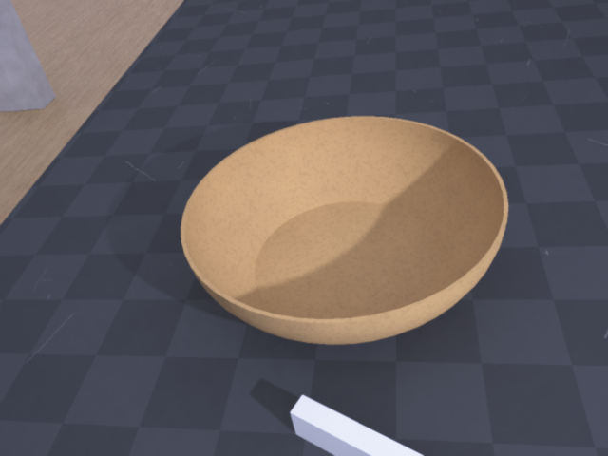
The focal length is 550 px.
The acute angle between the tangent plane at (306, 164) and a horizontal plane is 56 degrees.
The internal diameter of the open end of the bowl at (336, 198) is 171 millimeters.
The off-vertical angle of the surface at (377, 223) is 90 degrees.
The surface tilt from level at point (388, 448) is 0 degrees.
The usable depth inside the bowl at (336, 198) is 47 millimeters.
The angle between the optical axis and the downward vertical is 50 degrees.
